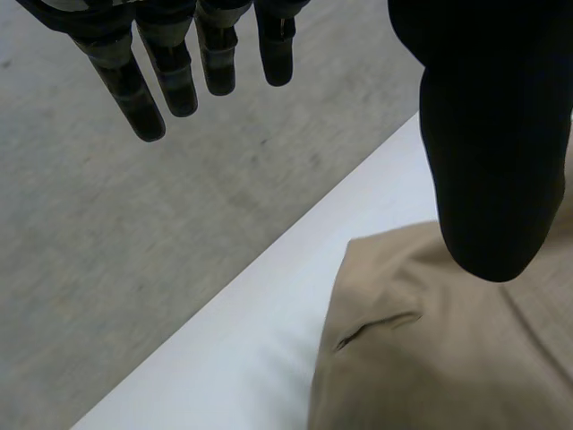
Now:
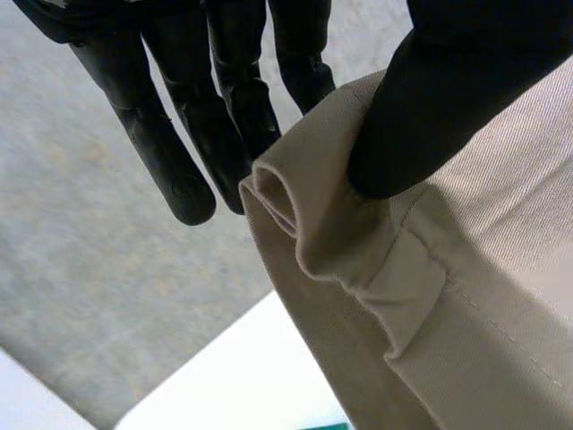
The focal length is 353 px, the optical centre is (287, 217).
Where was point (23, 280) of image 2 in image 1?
out of view
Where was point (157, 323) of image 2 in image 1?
[55, 357]
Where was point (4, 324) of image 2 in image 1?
out of view
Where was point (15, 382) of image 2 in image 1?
out of view
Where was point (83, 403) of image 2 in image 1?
out of view
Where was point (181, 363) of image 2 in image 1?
[88, 406]
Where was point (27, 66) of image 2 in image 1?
out of view
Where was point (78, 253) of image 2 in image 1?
out of view
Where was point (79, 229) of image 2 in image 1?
out of view
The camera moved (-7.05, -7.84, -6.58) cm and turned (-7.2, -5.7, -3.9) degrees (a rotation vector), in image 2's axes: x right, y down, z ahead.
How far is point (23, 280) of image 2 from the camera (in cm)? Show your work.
In image 1: out of view, so can't triangulate
Depth ≈ 59.0 cm
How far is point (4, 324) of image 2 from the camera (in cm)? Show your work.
In image 1: out of view, so can't triangulate
Depth ≈ 59.0 cm
